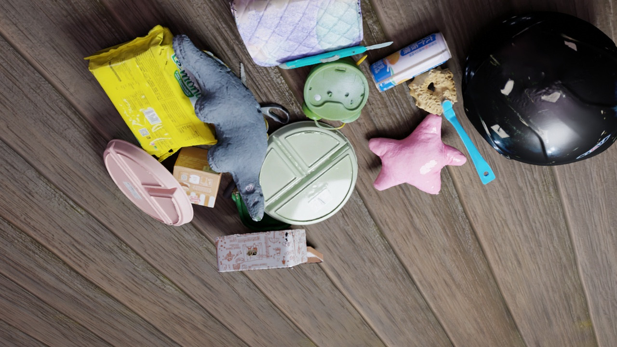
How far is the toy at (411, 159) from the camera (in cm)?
90.5
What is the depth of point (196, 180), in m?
0.899
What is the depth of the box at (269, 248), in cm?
103.0
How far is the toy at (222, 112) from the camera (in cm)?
80.3
